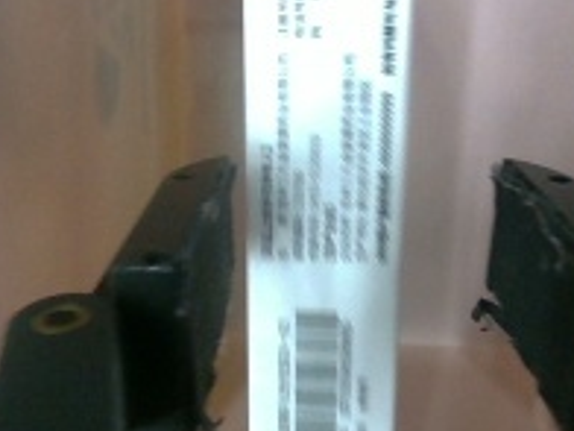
Quick one: depth of the white carton seen at (326,124)?
About 100 mm.
Given 50 mm, is the point at (320,139) nearer the camera than that? (Y/N)
N.
How far off is the point at (461,189) from whoever took this picture?
About 217 mm.
From where this photo was taken, how far away is the point at (103,362)?
About 63 mm.
